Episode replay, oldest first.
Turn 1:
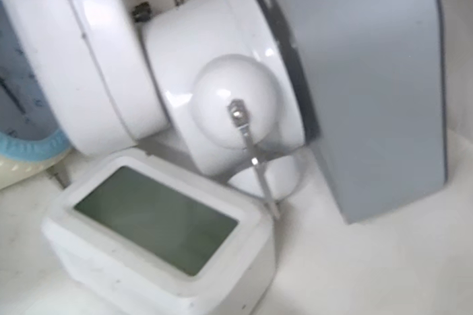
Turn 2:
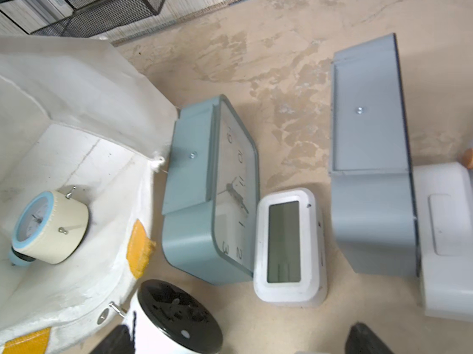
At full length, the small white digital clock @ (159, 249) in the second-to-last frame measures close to 9.0 centimeters.
